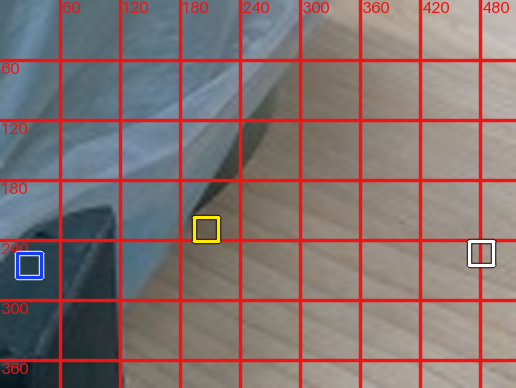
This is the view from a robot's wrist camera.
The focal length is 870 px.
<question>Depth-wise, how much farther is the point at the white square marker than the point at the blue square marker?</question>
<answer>0.126 m.</answer>
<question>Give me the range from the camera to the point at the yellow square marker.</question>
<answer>0.235 m.</answer>
